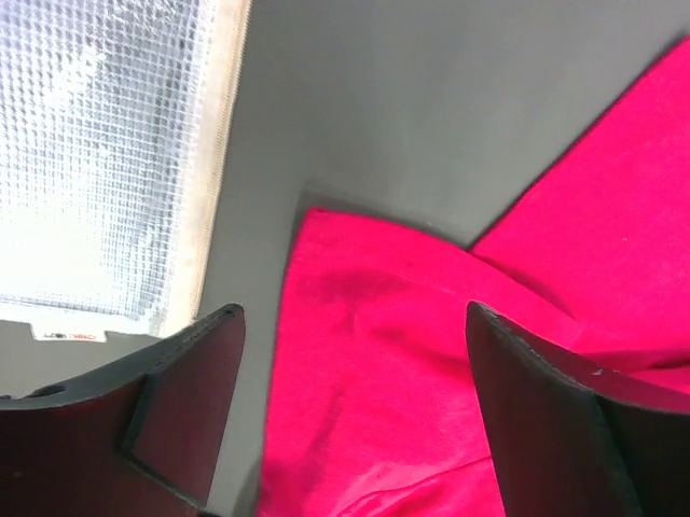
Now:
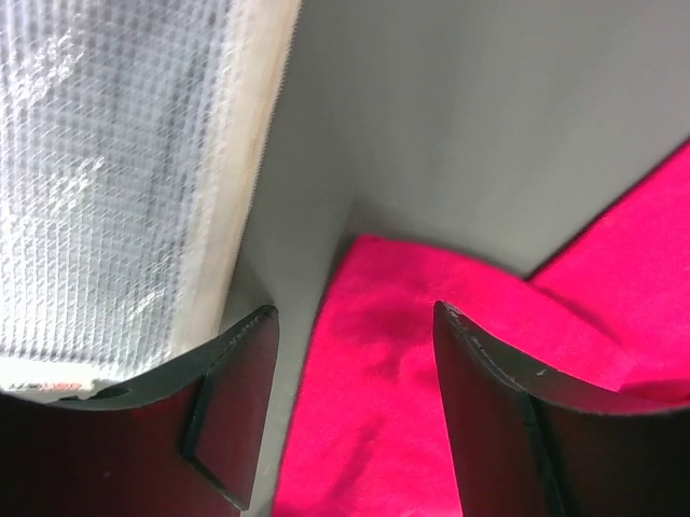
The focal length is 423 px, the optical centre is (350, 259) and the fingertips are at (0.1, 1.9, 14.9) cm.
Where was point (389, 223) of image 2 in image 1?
[336, 198]
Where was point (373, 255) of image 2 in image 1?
[325, 226]
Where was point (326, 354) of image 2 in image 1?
[295, 315]
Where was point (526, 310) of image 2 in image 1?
[470, 277]
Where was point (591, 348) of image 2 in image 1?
[534, 313]
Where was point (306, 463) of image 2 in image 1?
[288, 421]
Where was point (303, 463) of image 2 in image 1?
[285, 421]
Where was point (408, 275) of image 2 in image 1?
[358, 244]
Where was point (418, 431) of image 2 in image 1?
[381, 387]
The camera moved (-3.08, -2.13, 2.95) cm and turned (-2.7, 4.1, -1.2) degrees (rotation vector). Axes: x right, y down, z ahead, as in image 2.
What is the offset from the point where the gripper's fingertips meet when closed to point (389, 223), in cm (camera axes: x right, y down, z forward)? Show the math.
Match in image 1: (336, 198)
Lens distortion: small
Corrected for the turn = (336, 198) rotated by (2.7, -4.1, 1.2) degrees = (307, 177)
Shift in x = 307 − 389 = -82 px
Pixels from centre = 307 − 350 = -43 px
Depth = (focal length × move right − pixels from centre × move ahead) ÷ shift = (423 × (-3.08) − (-43) × 2.95) ÷ (-82) = (-1302.84 − (-126.85)) ÷ (-82) = -1175.99 ÷ (-82) = 14.3 cm
Right of the camera = (x − centre x) × depth ÷ focal length = (389 − 350) × 14.3 ÷ 423 = 1.3 cm
Down from the camera = (y − centre y) × depth ÷ focal length = (223 − 259) × 14.3 ÷ 423 = -1.2 cm
From the fingertips = (right, down, depth) − fingertips = (1.3, -1.2, 14.3) − (0.1, 1.9, 14.9) = (1.2, -3.1, -0.6) cm
Between the fingers? no
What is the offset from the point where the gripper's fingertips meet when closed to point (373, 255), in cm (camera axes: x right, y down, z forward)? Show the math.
Match in image 1: (325, 226)
Lens distortion: small
Corrected for the turn = (325, 226) rotated by (2.7, -4.1, 1.2) degrees = (295, 205)
Shift in x = 295 − 373 = -78 px
Pixels from centre = 295 − 350 = -55 px
Depth = (focal length × move right − pixels from centre × move ahead) ÷ shift = (423 × (-3.08) − (-55) × 2.95) ÷ (-78) = (-1302.84 − (-162.25)) ÷ (-78) = -1140.59 ÷ (-78) = 14.6 cm
Right of the camera = (x − centre x) × depth ÷ focal length = (373 − 350) × 14.6 ÷ 423 = 0.8 cm
Down from the camera = (y − centre y) × depth ÷ focal length = (255 − 259) × 14.6 ÷ 423 = -0.1 cm
From the fingertips = (right, down, depth) − fingertips = (0.8, -0.1, 14.6) − (0.1, 1.9, 14.9) = (0.7, -2.0, -0.3) cm
Between the fingers? maybe
